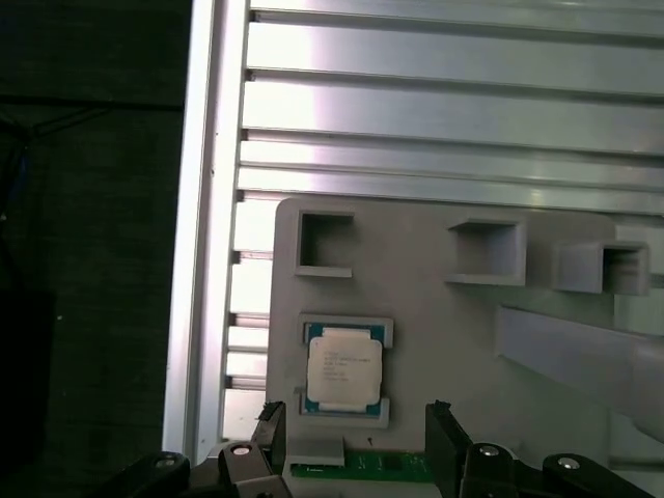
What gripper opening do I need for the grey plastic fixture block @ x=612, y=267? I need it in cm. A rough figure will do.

3 cm

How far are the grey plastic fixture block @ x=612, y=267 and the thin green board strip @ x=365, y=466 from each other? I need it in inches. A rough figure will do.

7 in

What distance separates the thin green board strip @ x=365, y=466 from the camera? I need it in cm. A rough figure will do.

24 cm

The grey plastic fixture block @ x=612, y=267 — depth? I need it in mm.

239 mm

